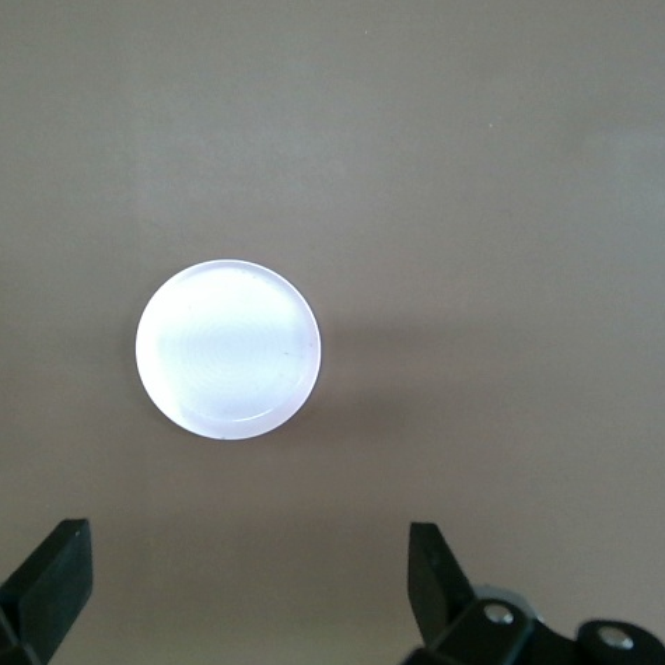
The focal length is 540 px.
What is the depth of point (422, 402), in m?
0.580
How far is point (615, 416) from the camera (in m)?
0.591
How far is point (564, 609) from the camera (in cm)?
63.4
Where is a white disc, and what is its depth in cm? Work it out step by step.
Pixel: (227, 335)
Edges: (136, 350), (319, 350)
Size in pixels = 319 - 136 = 183 px
Actual size ≈ 18.4 cm
Depth = focal length × actual size / size in pixels = 540 × 18.4 / 183 = 54.3 cm
